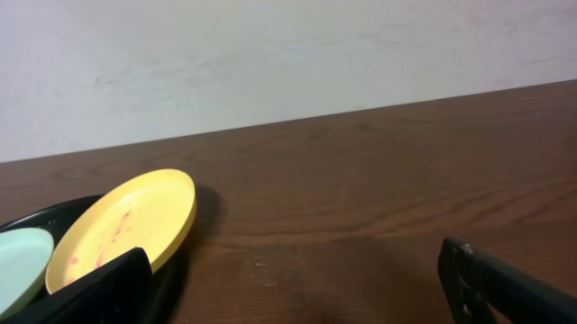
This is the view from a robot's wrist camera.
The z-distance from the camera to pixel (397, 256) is 28.8 cm.
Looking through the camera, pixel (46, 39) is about 55.5 cm away.
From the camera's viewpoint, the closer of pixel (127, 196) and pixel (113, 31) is pixel (127, 196).
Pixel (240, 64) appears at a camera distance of 56.8 cm.
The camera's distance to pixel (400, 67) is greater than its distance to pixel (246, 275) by 26.3 cm.
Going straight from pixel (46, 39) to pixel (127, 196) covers 40.2 cm.
